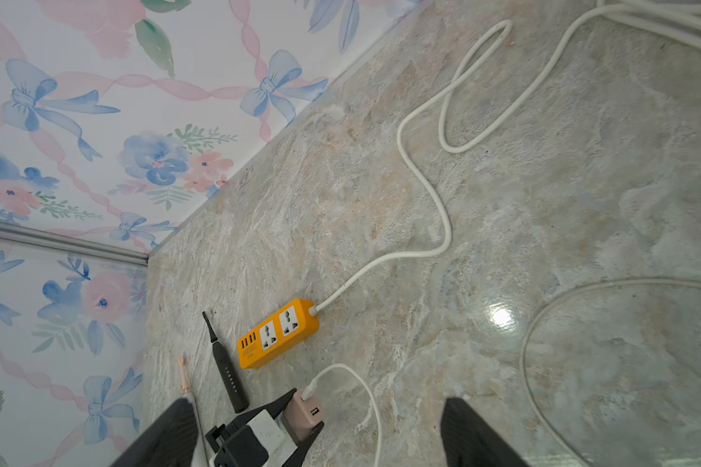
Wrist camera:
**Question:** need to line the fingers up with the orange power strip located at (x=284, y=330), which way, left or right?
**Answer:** left

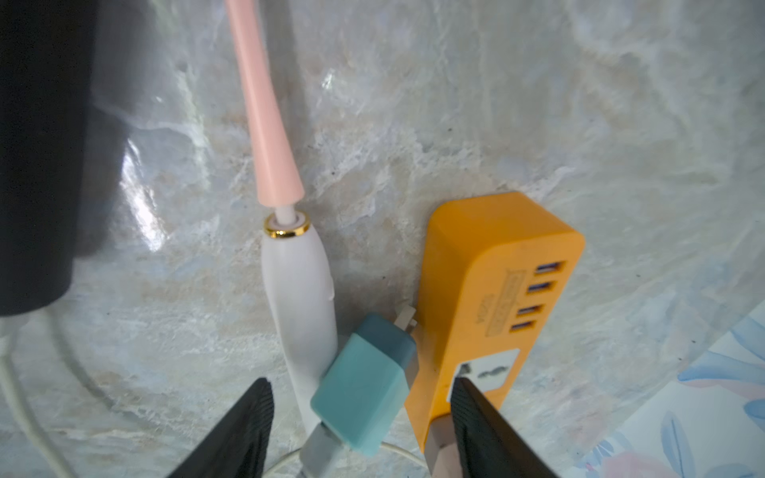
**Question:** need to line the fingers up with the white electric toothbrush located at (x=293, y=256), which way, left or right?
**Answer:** left

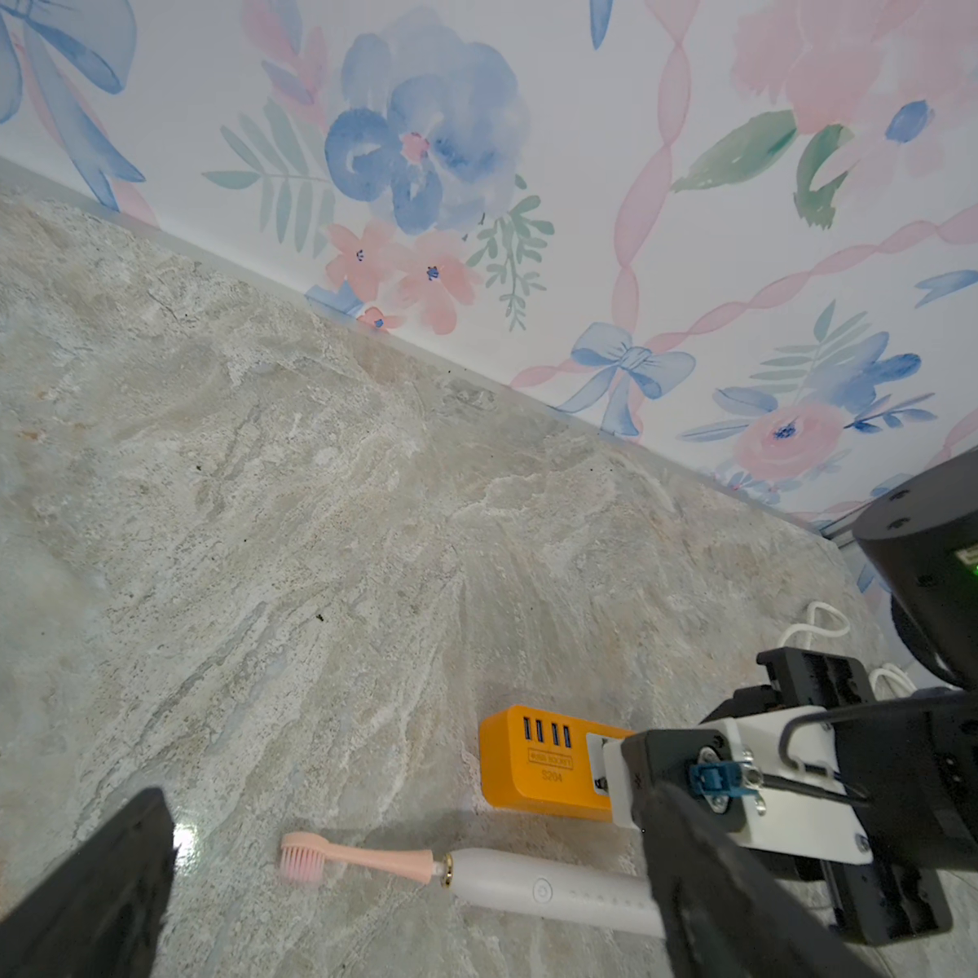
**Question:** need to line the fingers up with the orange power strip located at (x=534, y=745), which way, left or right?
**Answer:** right

